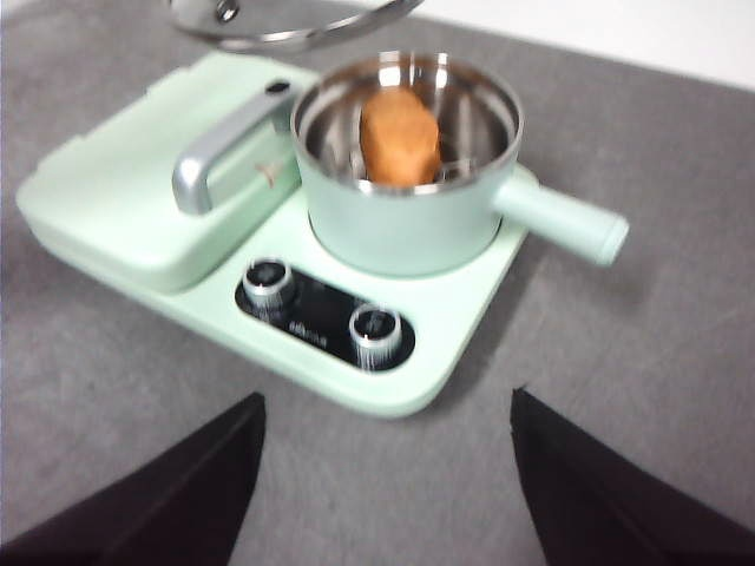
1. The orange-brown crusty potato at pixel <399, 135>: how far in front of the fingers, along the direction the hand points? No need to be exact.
Looks like 10 inches.
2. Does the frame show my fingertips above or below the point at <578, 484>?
In the frame, the fingertips are above the point at <578, 484>.
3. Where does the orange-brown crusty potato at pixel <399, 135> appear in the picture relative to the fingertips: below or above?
The orange-brown crusty potato at pixel <399, 135> appears above the fingertips in the picture.
